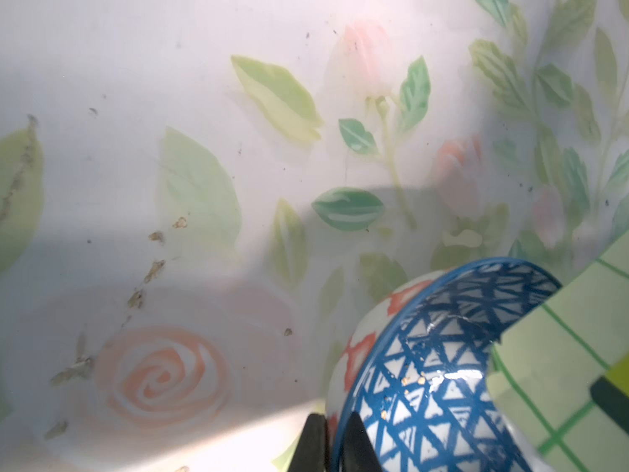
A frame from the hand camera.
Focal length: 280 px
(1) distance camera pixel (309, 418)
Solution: 8.7 centimetres
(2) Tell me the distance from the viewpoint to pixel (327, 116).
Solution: 13.5 centimetres
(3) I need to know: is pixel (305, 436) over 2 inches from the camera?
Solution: yes
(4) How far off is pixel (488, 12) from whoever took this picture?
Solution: 16.3 centimetres
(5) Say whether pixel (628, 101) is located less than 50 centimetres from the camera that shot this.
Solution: yes
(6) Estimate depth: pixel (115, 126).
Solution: 11.2 centimetres
